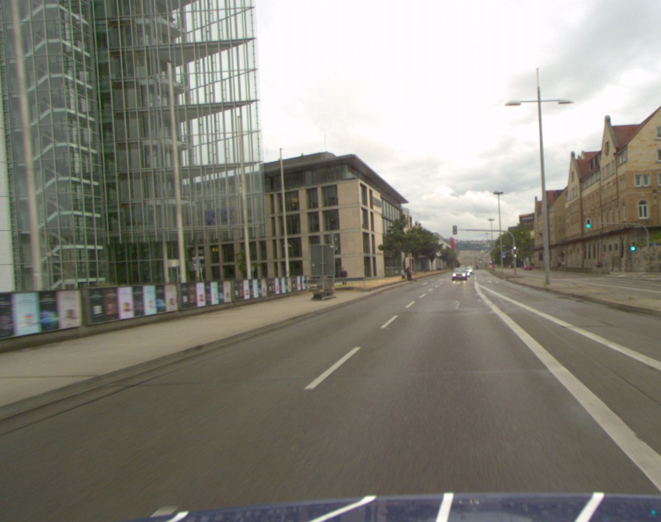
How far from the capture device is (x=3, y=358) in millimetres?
10734

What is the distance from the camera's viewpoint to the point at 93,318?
41.7 feet

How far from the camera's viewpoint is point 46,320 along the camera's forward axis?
1143 centimetres

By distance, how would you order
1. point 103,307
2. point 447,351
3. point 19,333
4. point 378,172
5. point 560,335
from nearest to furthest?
point 447,351 < point 560,335 < point 19,333 < point 103,307 < point 378,172

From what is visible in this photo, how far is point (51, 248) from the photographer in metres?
59.9

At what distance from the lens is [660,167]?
151ft

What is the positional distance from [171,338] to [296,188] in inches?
2489

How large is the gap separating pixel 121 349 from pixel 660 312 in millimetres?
13268

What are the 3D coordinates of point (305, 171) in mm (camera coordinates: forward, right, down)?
(76584, -3065, -14541)

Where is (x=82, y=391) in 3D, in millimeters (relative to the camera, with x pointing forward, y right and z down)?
(7226, -3229, 1811)

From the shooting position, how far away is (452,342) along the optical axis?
30.3ft

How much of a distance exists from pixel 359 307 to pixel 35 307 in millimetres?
10996

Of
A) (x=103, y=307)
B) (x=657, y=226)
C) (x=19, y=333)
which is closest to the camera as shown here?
(x=19, y=333)

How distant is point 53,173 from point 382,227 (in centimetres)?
4303

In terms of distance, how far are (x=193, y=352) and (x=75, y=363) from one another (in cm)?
182

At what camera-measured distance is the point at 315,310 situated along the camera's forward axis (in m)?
17.8

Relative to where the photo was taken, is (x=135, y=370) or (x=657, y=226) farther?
(x=657, y=226)

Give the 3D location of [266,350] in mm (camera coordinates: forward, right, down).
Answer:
(10446, -1240, 1968)

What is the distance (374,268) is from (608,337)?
6272 cm

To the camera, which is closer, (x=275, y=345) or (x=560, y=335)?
(x=560, y=335)

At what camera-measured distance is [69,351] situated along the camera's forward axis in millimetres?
11019

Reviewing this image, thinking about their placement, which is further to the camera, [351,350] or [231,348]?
[231,348]

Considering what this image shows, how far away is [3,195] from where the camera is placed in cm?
5892
